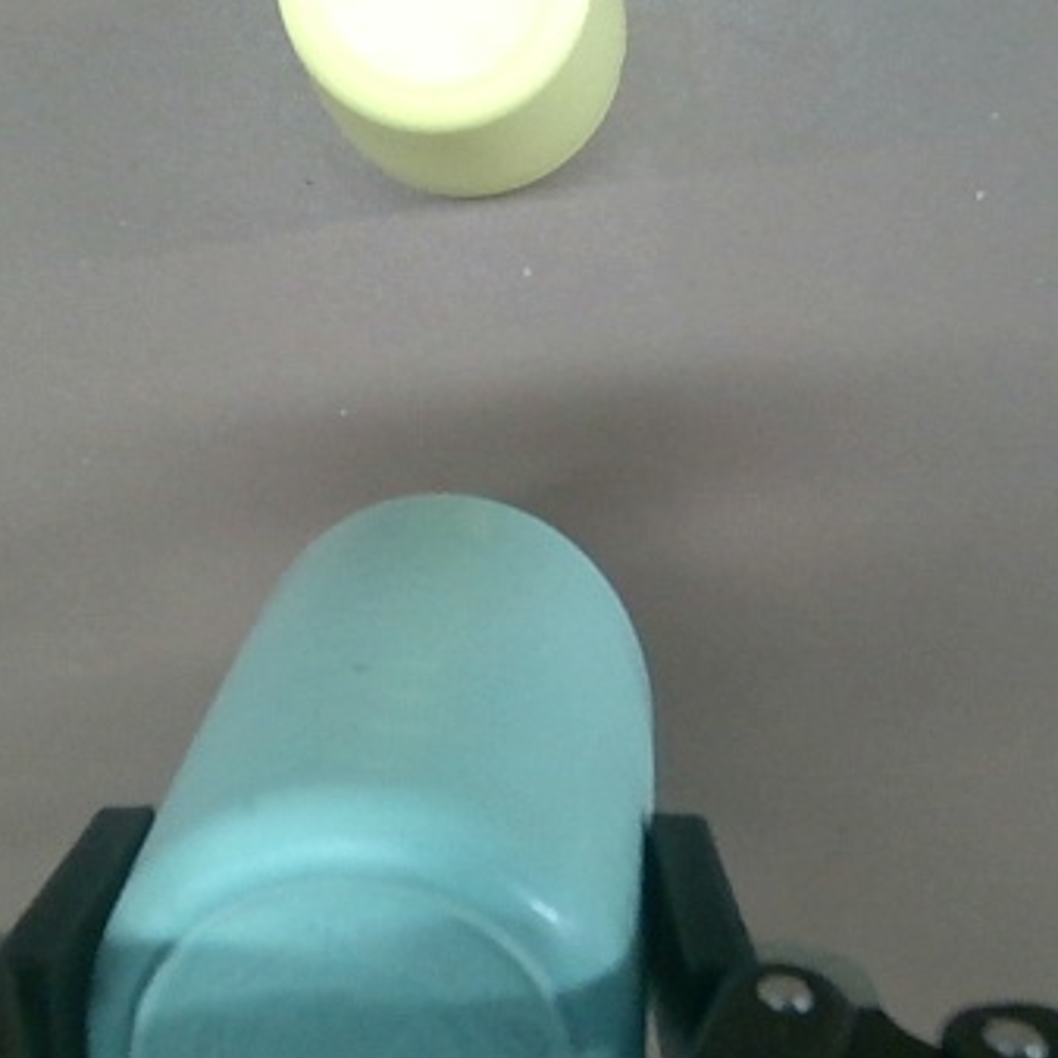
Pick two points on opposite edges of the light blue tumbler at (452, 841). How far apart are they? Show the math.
Physical size: about 5.3 cm
Endpoints: (156, 830), (641, 848)
Apparent size = sqrt((641 - 156)^2 + (848 - 830)^2) = 485 px
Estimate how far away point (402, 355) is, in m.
0.305
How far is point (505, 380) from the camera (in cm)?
30.4
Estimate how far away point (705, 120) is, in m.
0.291
